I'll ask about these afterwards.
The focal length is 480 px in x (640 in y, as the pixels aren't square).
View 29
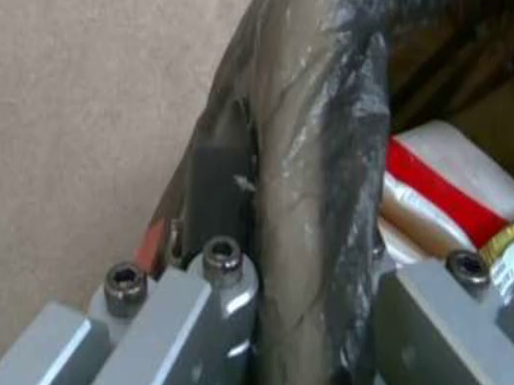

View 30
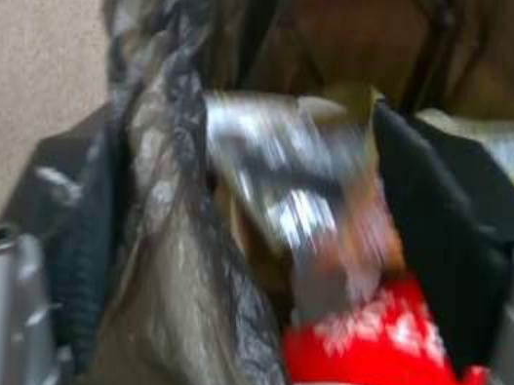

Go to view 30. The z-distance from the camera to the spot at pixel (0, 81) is 0.38 m.
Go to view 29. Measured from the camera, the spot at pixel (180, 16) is 0.41 m away.
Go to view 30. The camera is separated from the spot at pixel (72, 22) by 0.40 m.
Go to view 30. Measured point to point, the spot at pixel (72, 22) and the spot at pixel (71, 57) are 0.03 m apart.
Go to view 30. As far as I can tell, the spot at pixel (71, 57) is 0.39 m from the camera.
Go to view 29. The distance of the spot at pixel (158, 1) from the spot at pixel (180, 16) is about 0.02 m.
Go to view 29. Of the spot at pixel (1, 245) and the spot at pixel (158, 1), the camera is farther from the spot at pixel (158, 1).
